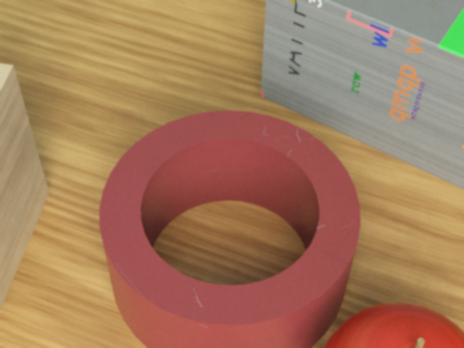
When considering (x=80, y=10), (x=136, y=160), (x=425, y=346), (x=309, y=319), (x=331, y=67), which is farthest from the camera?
(x=80, y=10)

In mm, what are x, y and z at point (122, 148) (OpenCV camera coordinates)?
(-57, -13, 427)

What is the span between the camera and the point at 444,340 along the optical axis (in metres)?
0.298

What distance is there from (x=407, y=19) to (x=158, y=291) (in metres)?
0.166

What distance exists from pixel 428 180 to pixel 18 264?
0.680ft

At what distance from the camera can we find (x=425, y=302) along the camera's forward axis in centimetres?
37.4

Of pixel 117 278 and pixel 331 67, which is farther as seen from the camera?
pixel 331 67

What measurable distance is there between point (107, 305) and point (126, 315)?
20 mm

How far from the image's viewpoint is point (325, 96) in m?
0.421

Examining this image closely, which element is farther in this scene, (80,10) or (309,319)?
(80,10)

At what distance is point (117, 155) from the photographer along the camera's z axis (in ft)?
1.392

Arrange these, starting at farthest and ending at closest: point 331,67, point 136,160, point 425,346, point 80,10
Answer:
point 80,10 > point 331,67 > point 136,160 > point 425,346

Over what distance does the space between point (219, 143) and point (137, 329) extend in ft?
0.297

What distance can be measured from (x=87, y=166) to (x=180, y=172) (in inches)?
2.63

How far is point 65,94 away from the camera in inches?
17.72

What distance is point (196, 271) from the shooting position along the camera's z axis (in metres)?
0.382

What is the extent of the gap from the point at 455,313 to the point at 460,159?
0.077 meters

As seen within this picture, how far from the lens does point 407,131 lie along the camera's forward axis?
0.406 metres

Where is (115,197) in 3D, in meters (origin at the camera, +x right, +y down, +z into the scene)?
(-0.050, 0.010, 0.349)

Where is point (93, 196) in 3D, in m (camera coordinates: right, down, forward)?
(-0.070, 0.011, 0.408)

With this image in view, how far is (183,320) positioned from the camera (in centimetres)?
31.5

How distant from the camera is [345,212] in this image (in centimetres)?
34.5

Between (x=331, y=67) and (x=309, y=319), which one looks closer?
(x=309, y=319)
